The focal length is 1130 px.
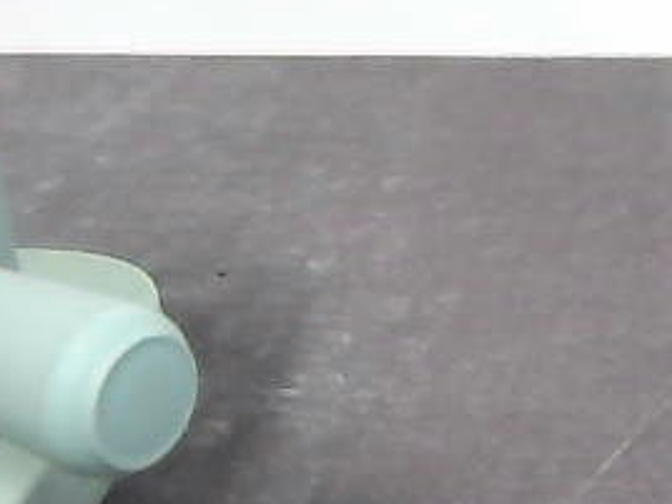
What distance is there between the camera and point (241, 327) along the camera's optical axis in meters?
0.441

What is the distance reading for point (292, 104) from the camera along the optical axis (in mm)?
659

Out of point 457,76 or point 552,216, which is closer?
point 552,216

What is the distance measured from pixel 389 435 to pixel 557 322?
0.297 ft

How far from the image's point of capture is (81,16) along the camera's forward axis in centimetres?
76.5

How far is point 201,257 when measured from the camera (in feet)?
1.632

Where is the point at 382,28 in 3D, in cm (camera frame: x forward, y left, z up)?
(72.3, -3.0, 14.0)

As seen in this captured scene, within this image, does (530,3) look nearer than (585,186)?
No

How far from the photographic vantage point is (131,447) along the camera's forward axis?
0.205 meters

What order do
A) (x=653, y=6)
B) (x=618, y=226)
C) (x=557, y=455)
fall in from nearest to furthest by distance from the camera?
(x=557, y=455) < (x=618, y=226) < (x=653, y=6)

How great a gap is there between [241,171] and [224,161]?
0.64 inches

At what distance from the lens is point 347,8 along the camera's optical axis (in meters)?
0.724

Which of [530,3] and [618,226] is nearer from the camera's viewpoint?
[618,226]

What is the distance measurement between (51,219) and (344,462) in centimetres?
23.9

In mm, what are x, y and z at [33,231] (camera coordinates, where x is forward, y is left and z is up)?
(533, 132, 8)

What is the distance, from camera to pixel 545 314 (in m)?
0.428

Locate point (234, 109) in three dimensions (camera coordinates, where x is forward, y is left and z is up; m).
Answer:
(0.657, 0.056, 0.080)

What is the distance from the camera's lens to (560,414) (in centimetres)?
36.8

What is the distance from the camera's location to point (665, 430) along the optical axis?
355mm

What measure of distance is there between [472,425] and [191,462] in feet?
0.296

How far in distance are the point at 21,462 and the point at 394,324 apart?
17.8 cm

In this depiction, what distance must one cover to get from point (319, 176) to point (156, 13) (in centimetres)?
24.4

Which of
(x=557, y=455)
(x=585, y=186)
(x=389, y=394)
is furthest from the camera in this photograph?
(x=585, y=186)
